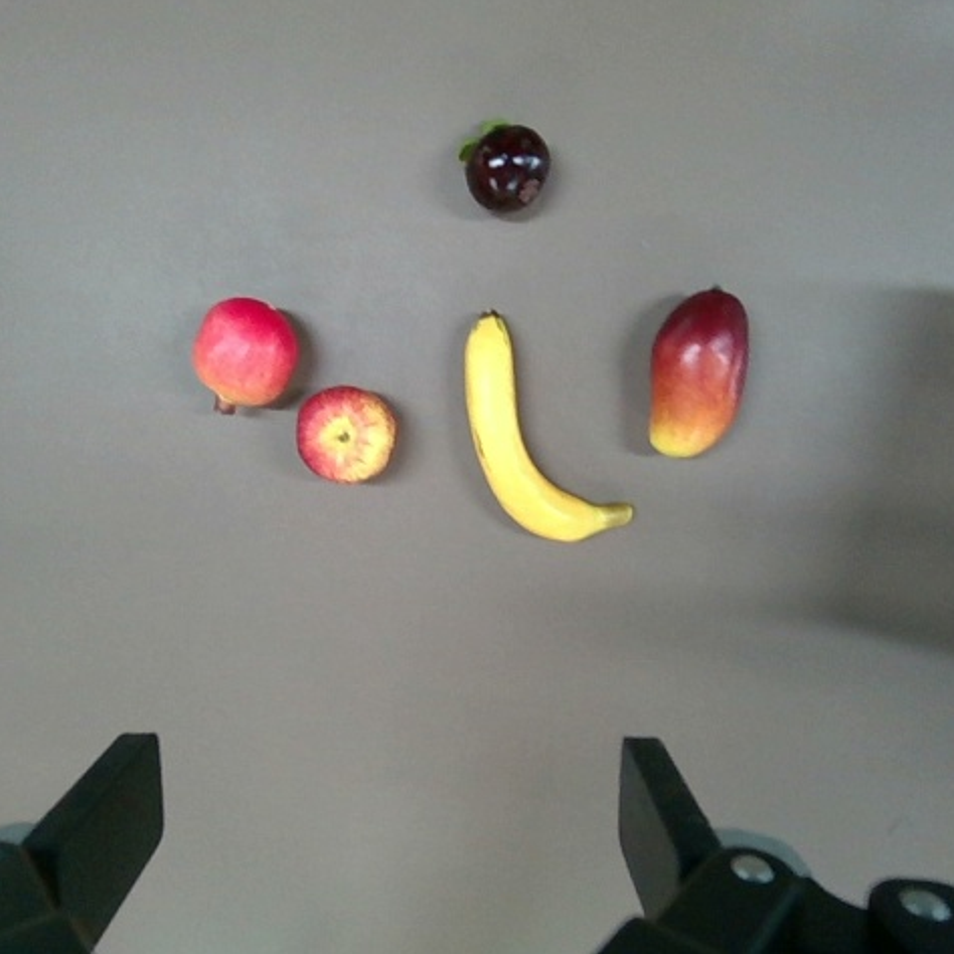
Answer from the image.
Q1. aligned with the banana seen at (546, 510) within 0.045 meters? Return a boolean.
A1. false

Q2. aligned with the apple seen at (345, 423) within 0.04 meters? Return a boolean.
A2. false

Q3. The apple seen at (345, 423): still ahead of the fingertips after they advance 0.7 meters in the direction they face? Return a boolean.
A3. false

